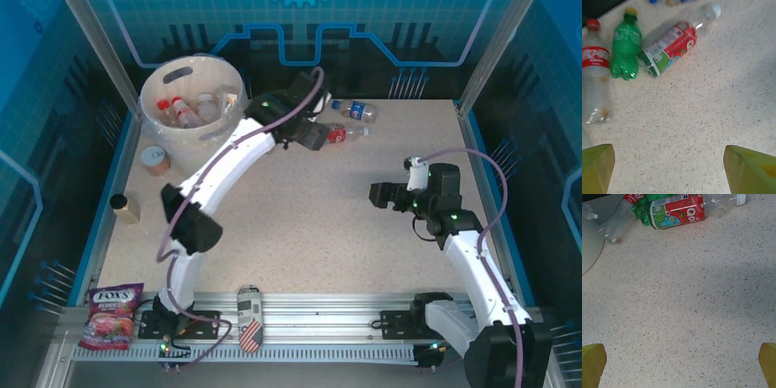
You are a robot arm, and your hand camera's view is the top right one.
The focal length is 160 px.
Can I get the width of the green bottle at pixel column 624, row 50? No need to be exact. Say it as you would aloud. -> fifty-seven millimetres
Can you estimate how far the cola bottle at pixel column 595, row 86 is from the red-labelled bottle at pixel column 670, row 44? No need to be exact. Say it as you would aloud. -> one hundred eighty-two millimetres
